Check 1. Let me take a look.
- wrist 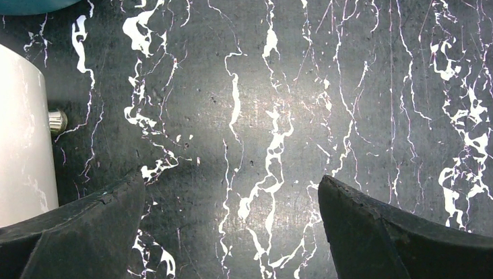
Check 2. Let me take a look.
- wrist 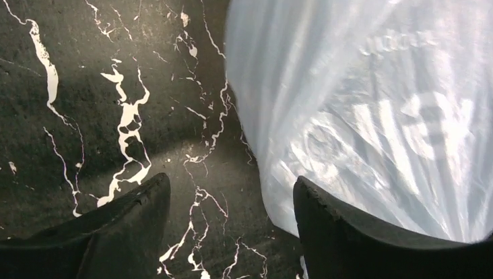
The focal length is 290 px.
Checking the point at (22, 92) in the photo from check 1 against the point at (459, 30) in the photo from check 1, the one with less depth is the point at (22, 92) in the photo from check 1.
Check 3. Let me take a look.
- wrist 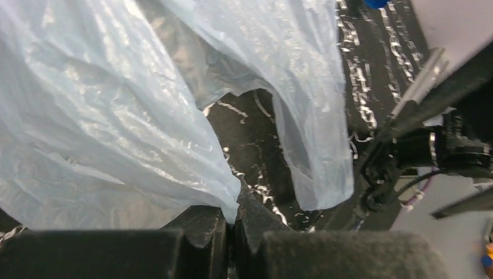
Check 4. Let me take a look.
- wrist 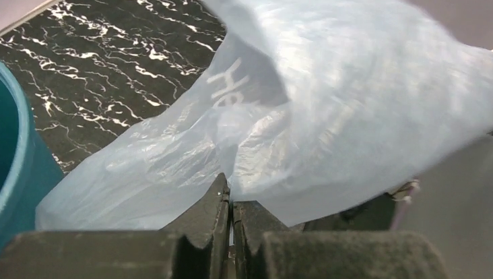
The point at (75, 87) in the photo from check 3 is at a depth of 10.8 cm.
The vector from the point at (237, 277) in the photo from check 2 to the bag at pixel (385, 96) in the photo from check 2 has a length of 20.4 cm.
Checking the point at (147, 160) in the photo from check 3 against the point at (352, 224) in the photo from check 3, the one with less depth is the point at (147, 160) in the photo from check 3.
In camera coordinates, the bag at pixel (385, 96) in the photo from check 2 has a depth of 20.3 cm.
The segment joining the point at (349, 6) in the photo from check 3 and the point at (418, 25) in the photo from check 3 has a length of 22.3 cm.
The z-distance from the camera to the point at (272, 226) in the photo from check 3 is 8.1 cm.
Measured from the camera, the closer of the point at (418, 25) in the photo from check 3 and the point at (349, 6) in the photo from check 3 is the point at (349, 6) in the photo from check 3.
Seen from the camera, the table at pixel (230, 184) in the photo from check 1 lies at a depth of 28.0 cm.
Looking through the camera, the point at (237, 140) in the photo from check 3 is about 29.8 cm away.
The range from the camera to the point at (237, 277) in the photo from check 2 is 27.4 cm.
